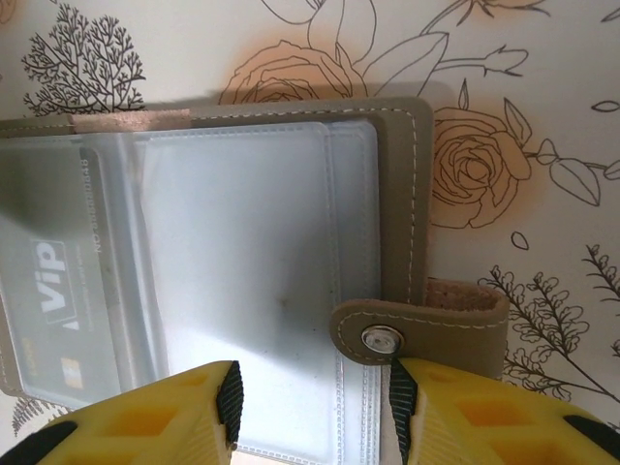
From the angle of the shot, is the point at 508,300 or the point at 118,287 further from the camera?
the point at 118,287

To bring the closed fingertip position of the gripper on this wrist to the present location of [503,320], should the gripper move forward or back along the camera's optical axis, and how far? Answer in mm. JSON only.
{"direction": "back", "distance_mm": 18}

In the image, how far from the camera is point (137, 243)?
0.353 ft

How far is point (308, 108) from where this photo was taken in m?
0.084

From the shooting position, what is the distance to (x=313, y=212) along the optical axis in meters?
0.088

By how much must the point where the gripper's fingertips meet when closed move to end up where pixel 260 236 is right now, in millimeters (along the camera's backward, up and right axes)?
(-1, 34, -14)

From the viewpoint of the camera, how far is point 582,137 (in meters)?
0.073

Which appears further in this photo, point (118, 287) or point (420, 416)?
point (118, 287)

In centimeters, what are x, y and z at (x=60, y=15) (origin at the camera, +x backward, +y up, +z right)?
(-10.7, 6.2, -7.2)

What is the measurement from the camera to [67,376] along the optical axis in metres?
0.132

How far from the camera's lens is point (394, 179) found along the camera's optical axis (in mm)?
82

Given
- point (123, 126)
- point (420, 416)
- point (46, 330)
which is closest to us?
point (420, 416)

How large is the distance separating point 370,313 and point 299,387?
0.037 meters

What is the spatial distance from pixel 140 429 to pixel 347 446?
59 millimetres

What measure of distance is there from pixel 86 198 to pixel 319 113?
7.4 cm

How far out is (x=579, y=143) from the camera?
74 millimetres

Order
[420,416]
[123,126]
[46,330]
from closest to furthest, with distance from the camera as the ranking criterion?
[420,416], [123,126], [46,330]

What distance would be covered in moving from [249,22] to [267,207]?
44mm

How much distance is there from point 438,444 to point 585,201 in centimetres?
5.6

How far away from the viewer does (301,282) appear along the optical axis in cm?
9.4

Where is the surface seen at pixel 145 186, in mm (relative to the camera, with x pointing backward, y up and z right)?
(-102, 12, -45)

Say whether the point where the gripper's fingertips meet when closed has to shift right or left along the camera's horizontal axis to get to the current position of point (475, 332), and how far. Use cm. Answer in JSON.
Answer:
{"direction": "right", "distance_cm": 3.2}

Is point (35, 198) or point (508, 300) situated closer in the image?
point (508, 300)

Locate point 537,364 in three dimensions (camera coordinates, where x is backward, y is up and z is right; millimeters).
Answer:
(-87, -31, 52)

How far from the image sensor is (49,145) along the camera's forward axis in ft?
0.360

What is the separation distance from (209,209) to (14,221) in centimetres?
7.5

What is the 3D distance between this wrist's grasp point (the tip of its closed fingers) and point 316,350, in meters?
0.008
